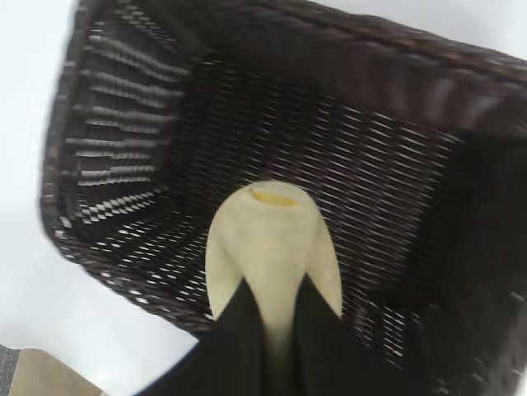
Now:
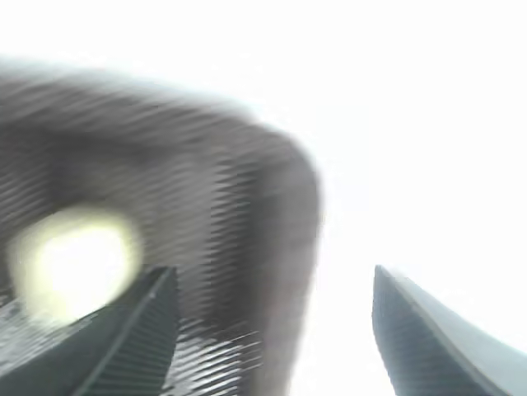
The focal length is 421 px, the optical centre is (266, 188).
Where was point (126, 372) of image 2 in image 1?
on the gripper
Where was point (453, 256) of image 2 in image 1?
out of view
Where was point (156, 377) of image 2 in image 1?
on the gripper
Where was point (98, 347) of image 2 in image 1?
on the gripper
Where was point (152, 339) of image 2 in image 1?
on the gripper
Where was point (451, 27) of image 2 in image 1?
out of view
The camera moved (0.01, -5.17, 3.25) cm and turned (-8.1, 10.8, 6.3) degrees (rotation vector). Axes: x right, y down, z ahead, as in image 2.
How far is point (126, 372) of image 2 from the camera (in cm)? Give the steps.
In image 1: it moves with the camera, so can't triangulate
Depth by eye ~ 8.4 cm
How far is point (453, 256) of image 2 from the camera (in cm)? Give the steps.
In image 1: out of view, so can't triangulate
Depth by eye ~ 28.2 cm
